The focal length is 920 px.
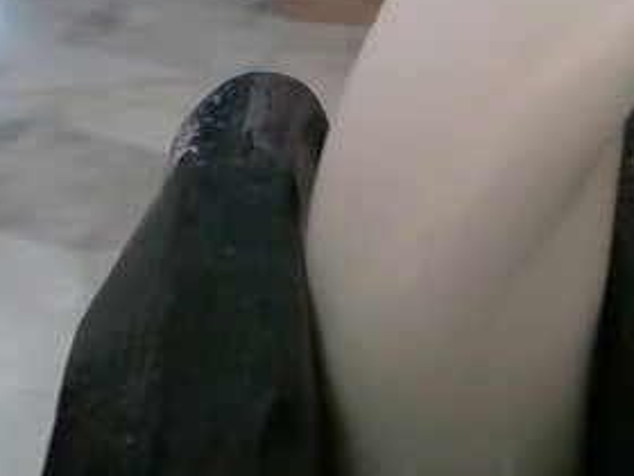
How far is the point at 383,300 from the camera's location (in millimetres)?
60

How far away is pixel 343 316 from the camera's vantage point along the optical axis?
0.063m

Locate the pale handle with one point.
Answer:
(487, 200)

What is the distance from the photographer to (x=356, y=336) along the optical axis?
6.2 centimetres

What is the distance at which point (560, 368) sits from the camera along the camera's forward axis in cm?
6.2

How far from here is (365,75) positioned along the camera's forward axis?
63 mm

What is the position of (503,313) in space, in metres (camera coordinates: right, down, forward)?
(0.012, 0.005, 0.059)

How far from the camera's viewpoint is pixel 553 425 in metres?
0.064

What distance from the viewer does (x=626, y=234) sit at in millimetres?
66

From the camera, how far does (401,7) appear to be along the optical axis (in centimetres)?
6.2
